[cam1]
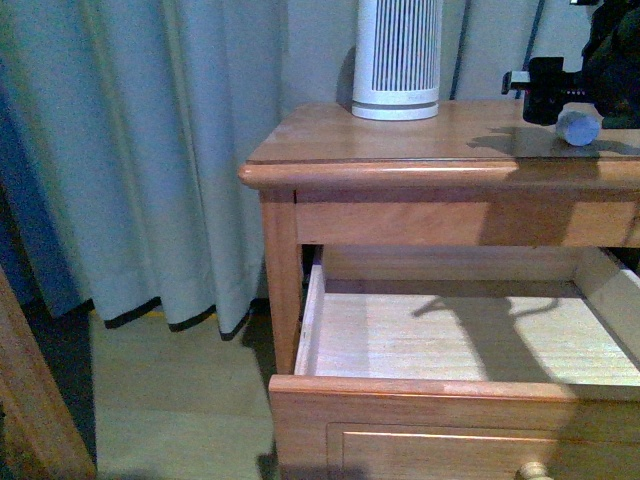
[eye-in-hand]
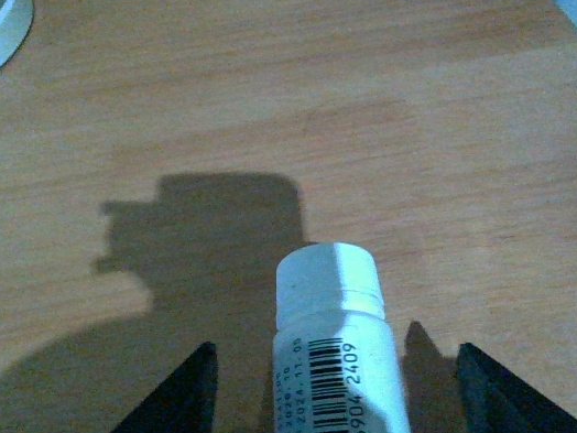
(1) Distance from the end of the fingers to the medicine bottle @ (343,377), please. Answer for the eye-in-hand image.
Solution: It's 8 mm.
